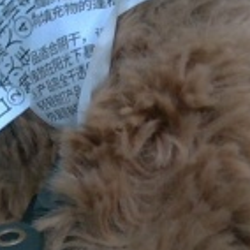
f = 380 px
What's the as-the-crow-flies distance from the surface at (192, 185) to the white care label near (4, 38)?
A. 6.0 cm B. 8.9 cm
A. 6.0 cm
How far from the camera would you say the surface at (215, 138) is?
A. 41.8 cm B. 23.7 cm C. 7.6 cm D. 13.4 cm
C. 7.6 cm
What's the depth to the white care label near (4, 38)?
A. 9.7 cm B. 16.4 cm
A. 9.7 cm
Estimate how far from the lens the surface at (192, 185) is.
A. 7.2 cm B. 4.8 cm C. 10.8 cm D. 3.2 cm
A. 7.2 cm
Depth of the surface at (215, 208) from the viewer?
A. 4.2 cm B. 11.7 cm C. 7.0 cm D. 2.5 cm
C. 7.0 cm
